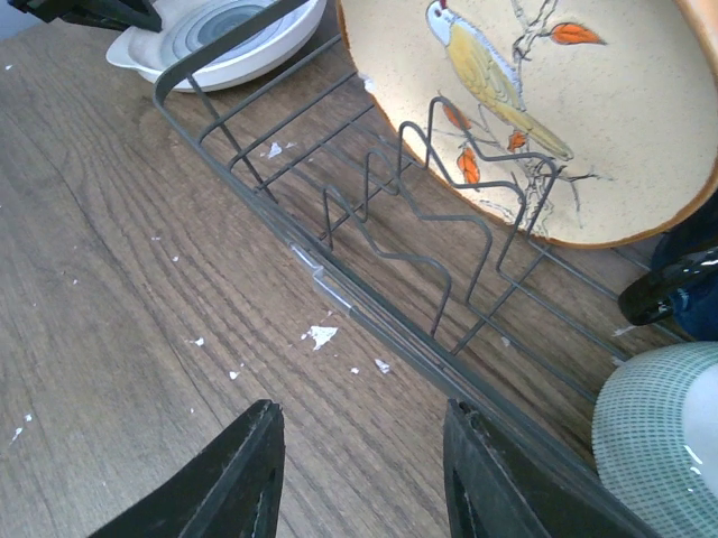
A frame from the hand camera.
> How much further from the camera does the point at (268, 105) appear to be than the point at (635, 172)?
7.2 in more distance.
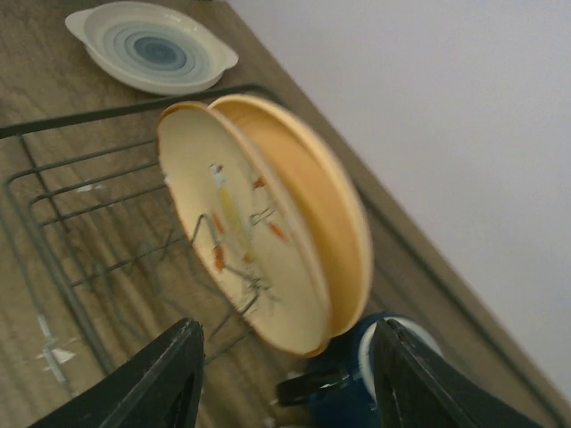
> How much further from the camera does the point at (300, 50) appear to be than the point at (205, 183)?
11.4 in more distance.
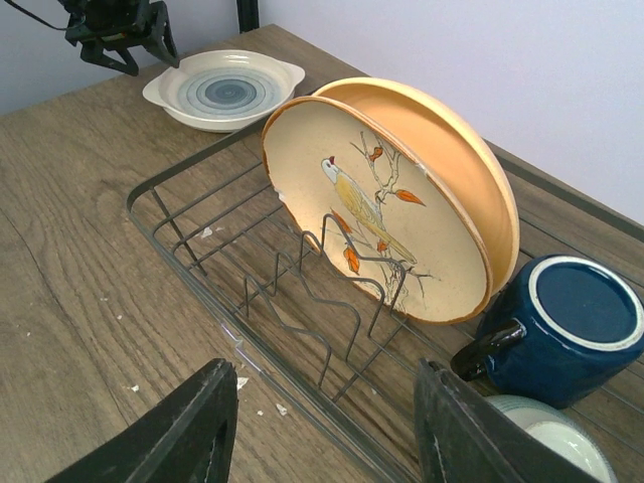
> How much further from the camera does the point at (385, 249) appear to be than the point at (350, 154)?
2.3 in more distance.
